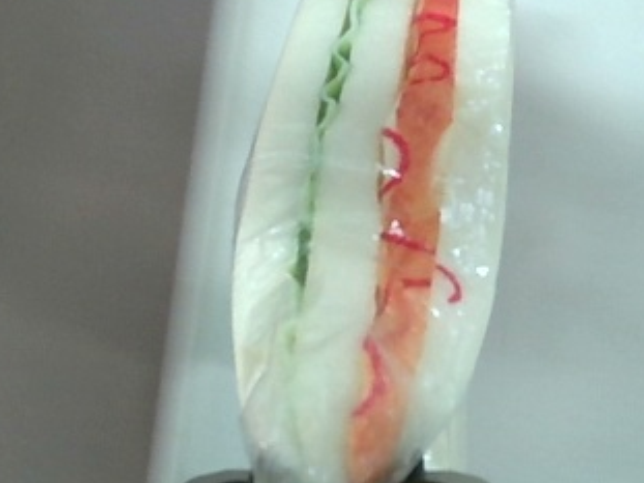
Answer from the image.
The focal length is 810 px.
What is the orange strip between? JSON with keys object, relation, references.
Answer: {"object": "orange strip", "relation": "between", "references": ["white layer on the left", "white layer on the right"]}
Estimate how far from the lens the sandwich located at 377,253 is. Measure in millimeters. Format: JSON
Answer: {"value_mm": 141}
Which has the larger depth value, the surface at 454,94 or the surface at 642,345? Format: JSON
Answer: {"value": "surface at 642,345"}
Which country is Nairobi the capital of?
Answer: Kenya
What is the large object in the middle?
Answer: a wrapped sandwich
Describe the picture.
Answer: A close-up of a plastic-wrapped white-bread sandwich with green and orange fillings and red markings, with dark gripper tips at the bottom edge and a plain grey and white background.
